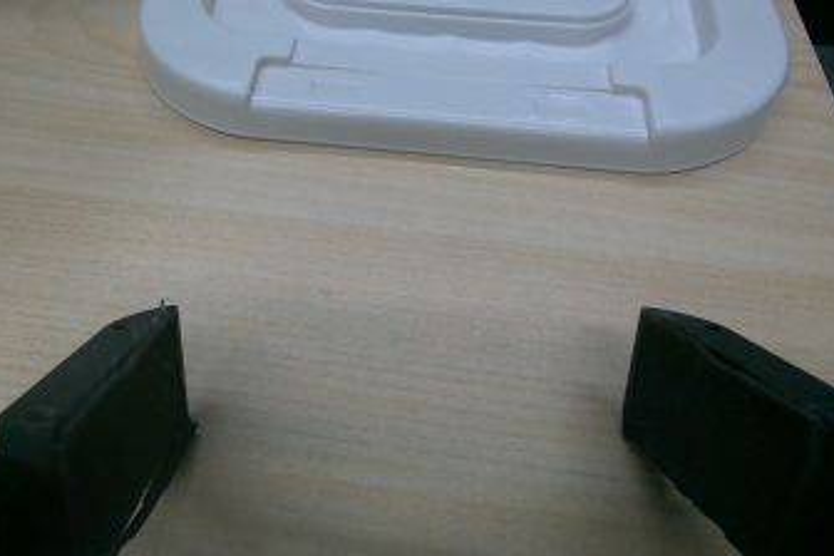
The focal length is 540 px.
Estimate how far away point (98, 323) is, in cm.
10.9
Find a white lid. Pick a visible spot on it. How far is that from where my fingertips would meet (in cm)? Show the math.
Where the fingertips would meet: at (399, 329), depth ≈ 11.2 cm
White lid: at (629, 85), depth ≈ 12.5 cm
Forward = object depth − fingertip depth = 12.5 − 11.2 = 1.3 cm
Right of the fingertips ≈ 5.5 cm
Down from the fingertips ≈ -5.6 cm
Total distance = √(forward² + right² + down²) = √(1.3² + 5.5² + (-5.6)²) = 8.0 cm
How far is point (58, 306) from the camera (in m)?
0.112
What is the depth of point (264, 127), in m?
0.131
